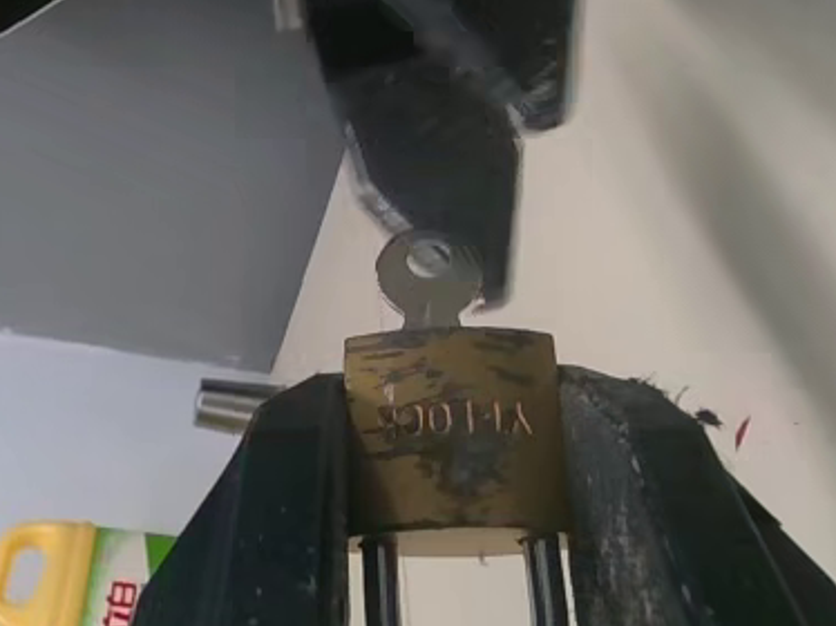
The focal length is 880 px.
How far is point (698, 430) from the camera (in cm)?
7.7
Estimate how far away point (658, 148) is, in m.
0.23
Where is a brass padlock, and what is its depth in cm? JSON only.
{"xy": [452, 432], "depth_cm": 8.8}
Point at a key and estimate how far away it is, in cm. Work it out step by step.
Location: (430, 278)
Opposite edges: (378, 279), (481, 279)
Size in pixels = 481 - 378 = 103 px
Real size ≈ 1.3 cm
Depth = focal length · real size / size in pixels = 880 · 1.3 / 103 = 11.1 cm
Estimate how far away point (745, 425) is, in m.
0.18
